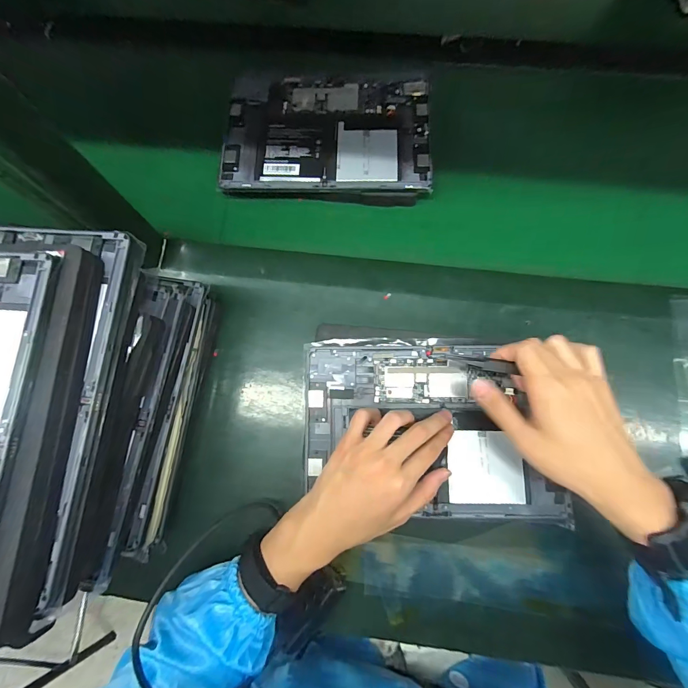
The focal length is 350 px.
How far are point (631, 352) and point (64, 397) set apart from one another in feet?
1.729

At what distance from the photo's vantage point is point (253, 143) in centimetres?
44.6

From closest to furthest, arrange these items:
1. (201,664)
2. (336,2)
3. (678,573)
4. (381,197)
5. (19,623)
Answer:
(19,623) → (678,573) → (201,664) → (381,197) → (336,2)

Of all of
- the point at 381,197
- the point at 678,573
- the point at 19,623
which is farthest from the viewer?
the point at 381,197

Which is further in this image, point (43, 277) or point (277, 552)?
point (277, 552)

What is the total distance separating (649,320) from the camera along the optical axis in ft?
1.290

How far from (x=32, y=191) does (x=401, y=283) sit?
1.133 ft

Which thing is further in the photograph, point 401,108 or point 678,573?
point 401,108

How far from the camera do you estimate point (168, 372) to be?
0.330 metres

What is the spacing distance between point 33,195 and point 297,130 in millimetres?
291

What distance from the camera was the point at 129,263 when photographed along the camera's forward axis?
268mm

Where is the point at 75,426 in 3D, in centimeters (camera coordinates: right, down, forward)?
(-18.2, 5.6, 24.0)

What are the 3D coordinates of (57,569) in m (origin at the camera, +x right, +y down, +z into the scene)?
(-0.180, 0.142, 0.224)

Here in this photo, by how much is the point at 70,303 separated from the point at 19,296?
3.5 centimetres

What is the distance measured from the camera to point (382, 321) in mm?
396

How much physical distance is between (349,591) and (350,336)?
0.842 feet

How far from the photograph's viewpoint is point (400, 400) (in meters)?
0.363

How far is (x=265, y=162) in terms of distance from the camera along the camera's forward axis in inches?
17.18

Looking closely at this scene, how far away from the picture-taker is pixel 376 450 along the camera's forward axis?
30.1 cm

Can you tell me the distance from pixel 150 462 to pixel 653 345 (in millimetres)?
533

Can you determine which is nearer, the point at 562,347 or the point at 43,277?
the point at 43,277

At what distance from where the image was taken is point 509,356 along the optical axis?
0.315m

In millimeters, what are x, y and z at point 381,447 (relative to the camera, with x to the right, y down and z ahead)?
(32, 88, 303)
